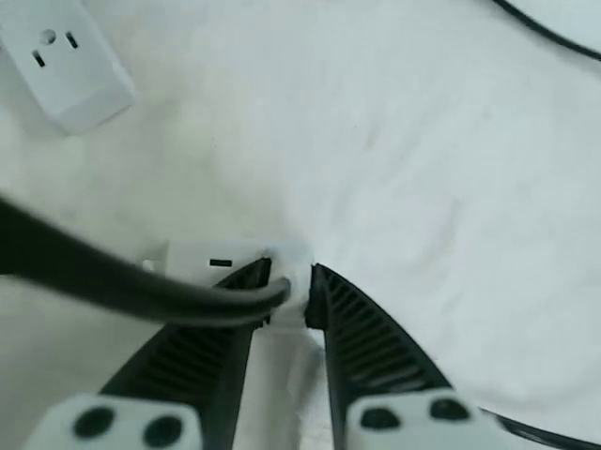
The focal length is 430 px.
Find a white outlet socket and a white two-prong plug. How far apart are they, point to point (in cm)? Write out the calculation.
White outlet socket: pixel (66, 61), depth ≈ 12.6 cm
White two-prong plug: pixel (208, 256), depth ≈ 13.7 cm
Gap across the image ≈ 7.1 cm
Depth gap = 13.7 - 12.6 = 1.1 cm
Straight-line distance = √(gap across the image² + depth gap²) = √(7.1² + 1.1²) = 7.2 cm
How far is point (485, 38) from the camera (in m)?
0.153
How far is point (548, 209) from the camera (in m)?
0.148
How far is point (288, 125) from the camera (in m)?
0.144
